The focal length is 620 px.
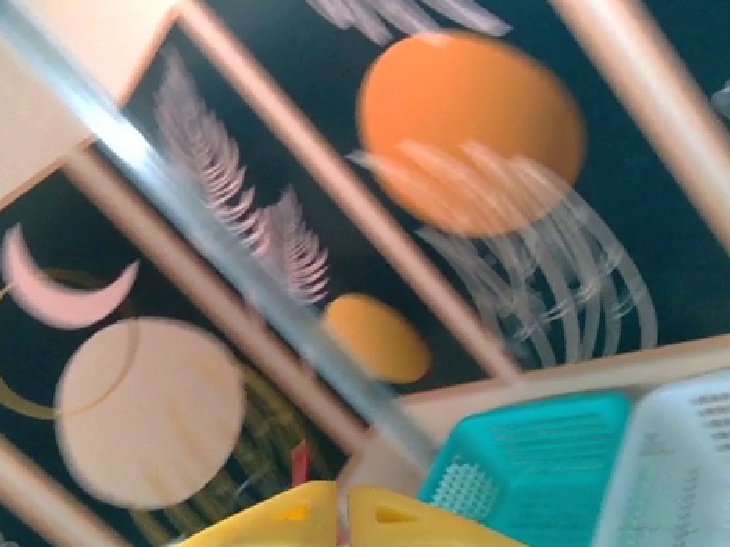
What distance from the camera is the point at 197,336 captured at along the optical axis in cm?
87.8

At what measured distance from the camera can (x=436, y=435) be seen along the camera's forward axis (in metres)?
1.029

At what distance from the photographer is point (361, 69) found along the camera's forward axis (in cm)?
62.6

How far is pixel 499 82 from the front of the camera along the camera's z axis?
56.6 cm

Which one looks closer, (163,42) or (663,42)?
(663,42)

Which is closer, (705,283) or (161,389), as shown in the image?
(705,283)

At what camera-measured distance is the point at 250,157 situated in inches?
31.35

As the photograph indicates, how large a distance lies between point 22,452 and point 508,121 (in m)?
0.658

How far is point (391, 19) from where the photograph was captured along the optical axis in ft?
1.889

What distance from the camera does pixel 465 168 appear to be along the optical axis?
25.42 inches

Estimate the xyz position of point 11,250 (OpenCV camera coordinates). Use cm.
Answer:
(-44.8, -2.9, 75.5)

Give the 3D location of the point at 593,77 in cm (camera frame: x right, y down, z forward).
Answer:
(18.8, -16.2, 52.3)

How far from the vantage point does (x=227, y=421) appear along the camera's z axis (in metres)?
0.871

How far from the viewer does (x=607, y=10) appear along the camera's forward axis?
485 mm

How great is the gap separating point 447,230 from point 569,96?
0.711 ft

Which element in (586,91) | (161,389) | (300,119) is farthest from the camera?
(161,389)

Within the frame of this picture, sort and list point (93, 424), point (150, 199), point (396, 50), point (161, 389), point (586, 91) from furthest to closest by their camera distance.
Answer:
point (150, 199)
point (161, 389)
point (93, 424)
point (396, 50)
point (586, 91)

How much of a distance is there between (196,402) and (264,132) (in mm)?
385

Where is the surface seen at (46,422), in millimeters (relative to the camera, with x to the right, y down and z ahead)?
(-391, 183, 729)

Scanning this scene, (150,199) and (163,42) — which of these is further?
(150,199)

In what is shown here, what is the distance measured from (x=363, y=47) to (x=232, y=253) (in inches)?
16.63

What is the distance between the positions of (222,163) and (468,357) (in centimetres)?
42.6

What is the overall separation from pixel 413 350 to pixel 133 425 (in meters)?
0.401
